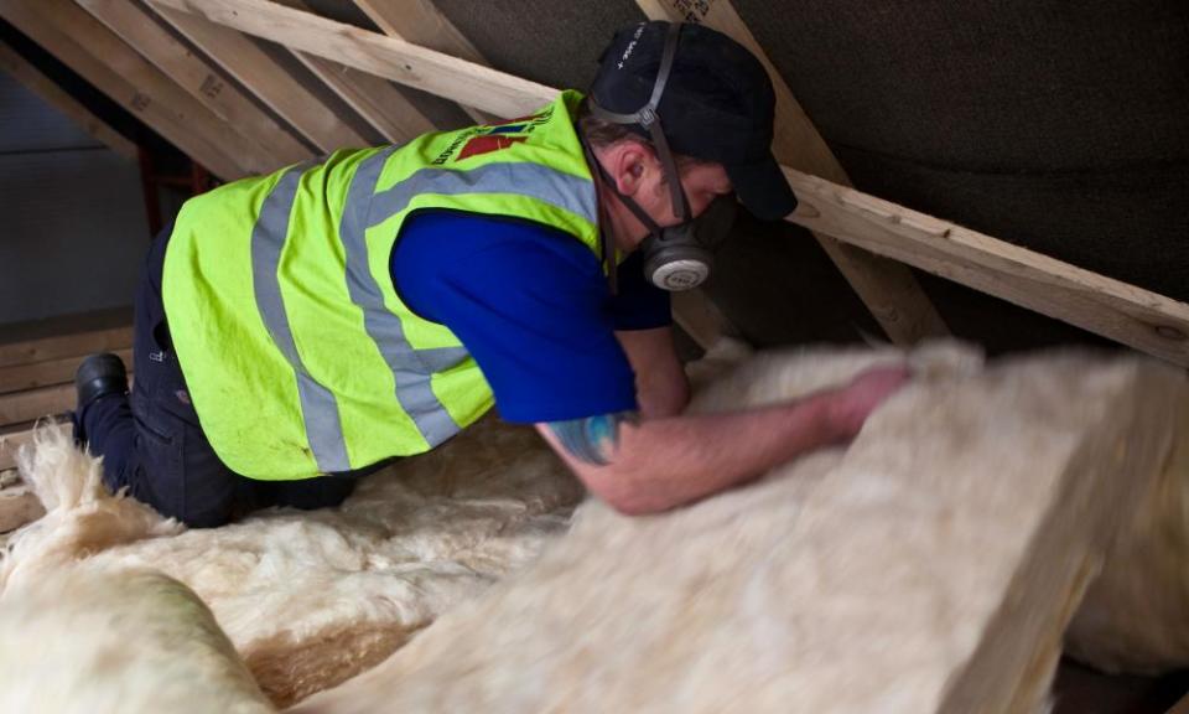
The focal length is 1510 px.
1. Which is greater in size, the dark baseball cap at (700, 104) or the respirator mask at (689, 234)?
respirator mask
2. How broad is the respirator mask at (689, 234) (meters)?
0.14
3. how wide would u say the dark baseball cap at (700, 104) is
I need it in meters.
0.15
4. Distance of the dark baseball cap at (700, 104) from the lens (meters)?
1.77
